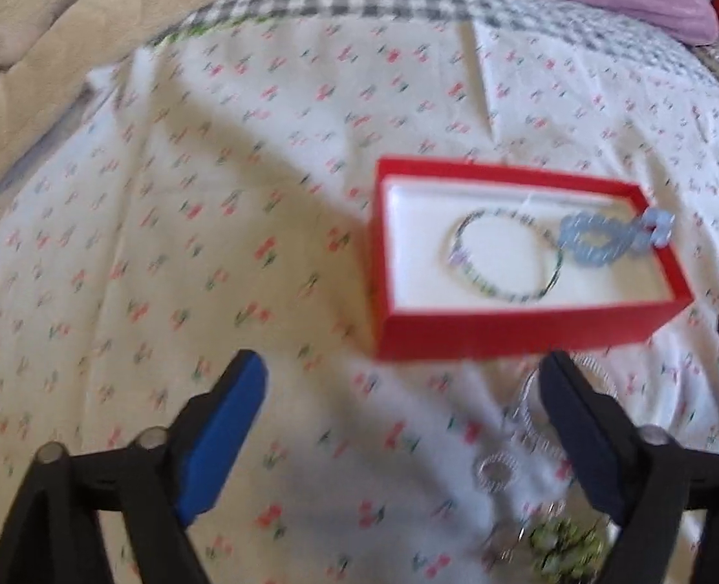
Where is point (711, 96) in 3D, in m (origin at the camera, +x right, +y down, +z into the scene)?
(0.458, -0.246, 0.318)

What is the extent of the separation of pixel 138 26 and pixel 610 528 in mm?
572

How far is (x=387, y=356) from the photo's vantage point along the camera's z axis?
0.195 meters

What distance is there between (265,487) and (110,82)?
15.20 inches

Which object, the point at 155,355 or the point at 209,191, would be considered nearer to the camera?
the point at 155,355

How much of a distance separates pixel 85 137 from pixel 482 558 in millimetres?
437

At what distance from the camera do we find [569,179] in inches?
8.23

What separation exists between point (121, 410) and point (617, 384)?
0.948 feet

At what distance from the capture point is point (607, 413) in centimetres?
7.5

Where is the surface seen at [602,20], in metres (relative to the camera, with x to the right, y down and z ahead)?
(0.330, -0.372, 0.377)

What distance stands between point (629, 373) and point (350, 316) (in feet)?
0.570

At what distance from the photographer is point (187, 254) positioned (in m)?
0.233

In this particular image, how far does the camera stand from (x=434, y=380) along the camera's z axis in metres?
0.201

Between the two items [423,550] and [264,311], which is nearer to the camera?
[423,550]

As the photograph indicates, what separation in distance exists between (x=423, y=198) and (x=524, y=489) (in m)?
0.166

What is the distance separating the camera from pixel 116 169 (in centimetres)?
29.0

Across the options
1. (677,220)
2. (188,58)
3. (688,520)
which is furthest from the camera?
(188,58)

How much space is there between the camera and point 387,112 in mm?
290

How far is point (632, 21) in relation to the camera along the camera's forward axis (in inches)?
15.96

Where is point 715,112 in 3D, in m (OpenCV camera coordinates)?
(0.439, -0.212, 0.305)

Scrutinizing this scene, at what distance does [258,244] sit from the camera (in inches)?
9.28

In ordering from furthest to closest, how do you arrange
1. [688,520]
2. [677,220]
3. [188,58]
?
[188,58] → [677,220] → [688,520]
